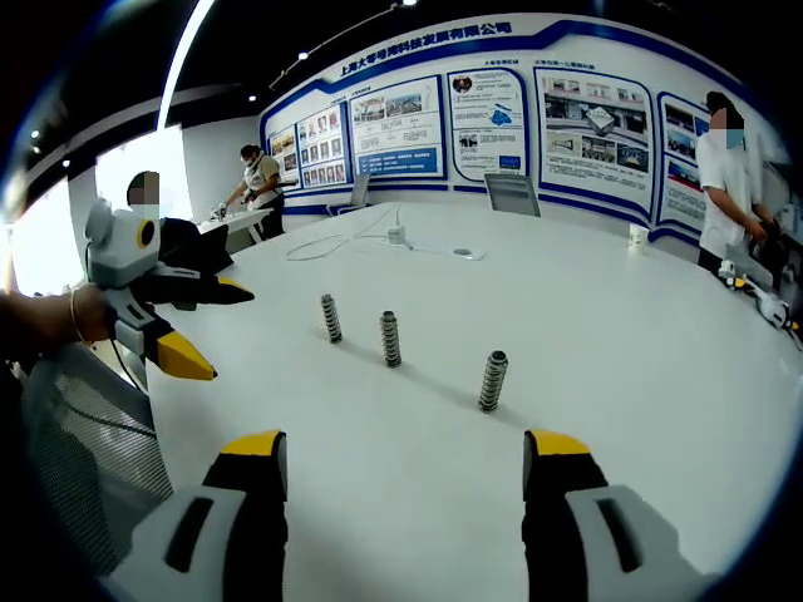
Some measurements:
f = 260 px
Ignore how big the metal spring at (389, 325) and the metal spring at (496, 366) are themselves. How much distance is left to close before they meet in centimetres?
8.9
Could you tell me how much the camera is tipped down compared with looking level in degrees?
29
